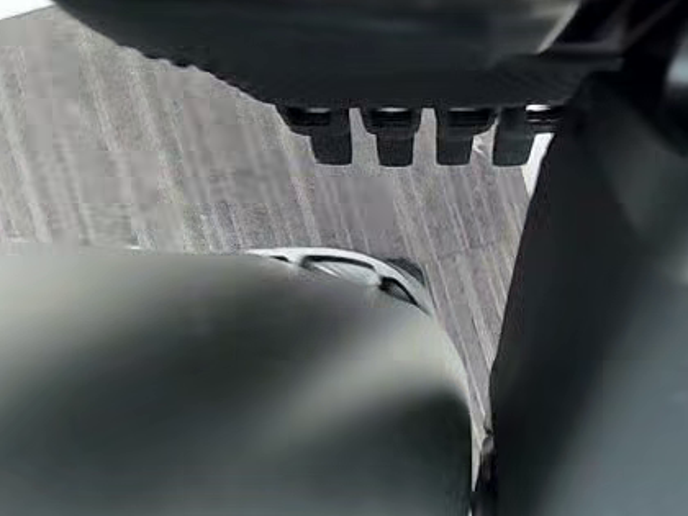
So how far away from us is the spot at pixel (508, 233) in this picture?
Roughly 0.612 m.
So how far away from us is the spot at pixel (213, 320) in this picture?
Roughly 0.074 m.
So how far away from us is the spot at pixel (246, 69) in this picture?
Roughly 0.070 m.
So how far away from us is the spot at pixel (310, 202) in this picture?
Roughly 0.641 m.
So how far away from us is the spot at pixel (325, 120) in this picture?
Roughly 0.120 m.
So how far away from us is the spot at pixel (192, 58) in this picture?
Roughly 0.068 m.
